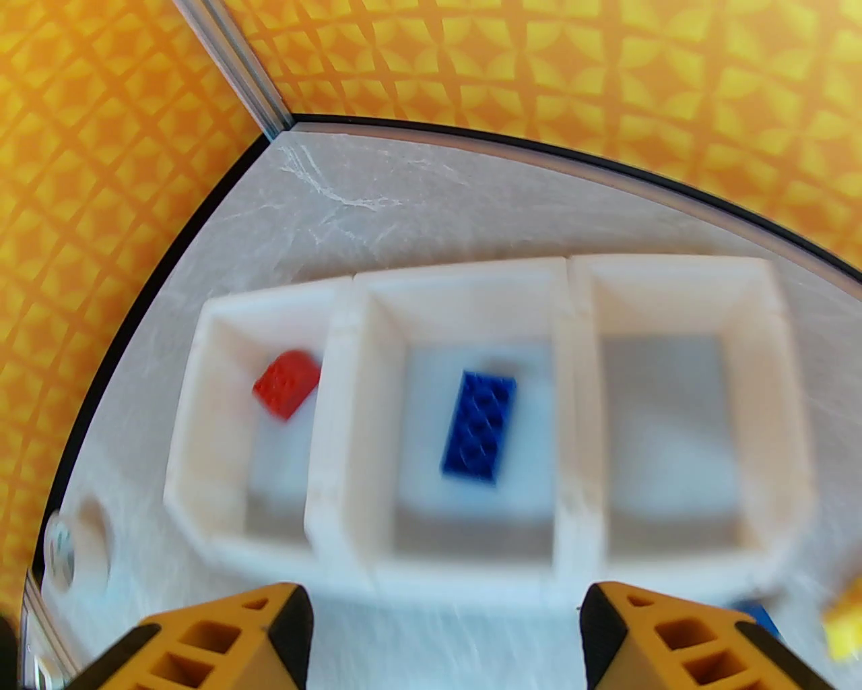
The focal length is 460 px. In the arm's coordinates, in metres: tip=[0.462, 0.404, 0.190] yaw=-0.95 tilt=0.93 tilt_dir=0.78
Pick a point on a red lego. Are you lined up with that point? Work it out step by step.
Red lego: pixel (291, 377)
Where the gripper would land if lowered straight down: (497, 577)
Gap right in the picture ≈ -0.141 m
Gap up in the picture ≈ 0.133 m
Picture right, in the arm's axes = (cos(yaw), sin(yaw)) = (cos(-0.95), sin(-0.95)) = (0.582, -0.813)
Picture up, in the arm's axes = (-sin(yaw), cos(yaw)) = (0.813, 0.582)
Move = gap right × picture right + gap up × picture up = -0.141 × (0.582, -0.813) + 0.133 × (0.813, 0.582) = (0.026, 0.192) m
New position = tip + move = (0.462, 0.404) + (0.026, 0.192) = (0.488, 0.596) m
Length of the move = √(0.026² + 0.192²) = 0.194 m
Lined up (within 0.02 m)? 0.194 ≥ 0.02, so no
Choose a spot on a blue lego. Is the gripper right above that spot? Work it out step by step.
Blue lego: pixel (483, 408)
Where the gripper would land if lowered straight down: (497, 577)
Gap right in the picture ≈ -0.007 m
Gap up in the picture ≈ 0.098 m
Picture right, in the arm's axes = (cos(yaw), sin(yaw)) = (cos(-0.95), sin(-0.95)) = (0.582, -0.813)
Picture up, in the arm's axes = (-sin(yaw), cos(yaw)) = (0.813, 0.582)
Move = gap right × picture right + gap up × picture up = -0.007 × (0.582, -0.813) + 0.098 × (0.813, 0.582) = (0.076, 0.063) m
New position = tip + move = (0.462, 0.404) + (0.076, 0.063) = (0.538, 0.467) m
Length of the move = √(0.076² + 0.063²) = 0.099 m
Lined up (within 0.02 m)? 0.099 ≥ 0.02, so no
